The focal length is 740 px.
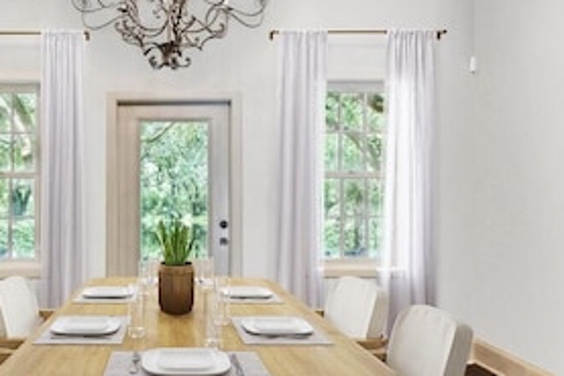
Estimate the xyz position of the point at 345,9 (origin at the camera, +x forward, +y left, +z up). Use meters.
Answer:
(5.66, -0.45, 1.34)

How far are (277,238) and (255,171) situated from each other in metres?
0.53

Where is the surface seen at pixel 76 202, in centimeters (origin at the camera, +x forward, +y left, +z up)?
(525, 150, -10)

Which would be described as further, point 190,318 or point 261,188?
point 261,188

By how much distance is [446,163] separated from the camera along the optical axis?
581cm

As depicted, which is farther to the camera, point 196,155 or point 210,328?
point 196,155

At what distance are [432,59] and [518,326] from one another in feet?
6.51

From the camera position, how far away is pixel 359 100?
581cm

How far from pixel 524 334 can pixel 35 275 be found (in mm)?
3395

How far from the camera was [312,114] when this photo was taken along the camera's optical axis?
552 centimetres

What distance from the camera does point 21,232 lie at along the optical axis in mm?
5446

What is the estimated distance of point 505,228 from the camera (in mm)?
5272

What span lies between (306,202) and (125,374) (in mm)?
3667

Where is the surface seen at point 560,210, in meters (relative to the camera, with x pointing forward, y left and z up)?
(4.65, -1.60, -0.13)

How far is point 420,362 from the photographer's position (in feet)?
8.08

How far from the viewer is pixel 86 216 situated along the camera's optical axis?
5337 millimetres

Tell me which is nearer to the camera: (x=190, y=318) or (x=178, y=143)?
(x=190, y=318)

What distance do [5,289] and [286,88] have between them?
3.00 metres

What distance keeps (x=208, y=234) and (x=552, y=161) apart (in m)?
2.38

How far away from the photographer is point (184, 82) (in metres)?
5.47

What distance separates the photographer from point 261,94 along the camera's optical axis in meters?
5.57
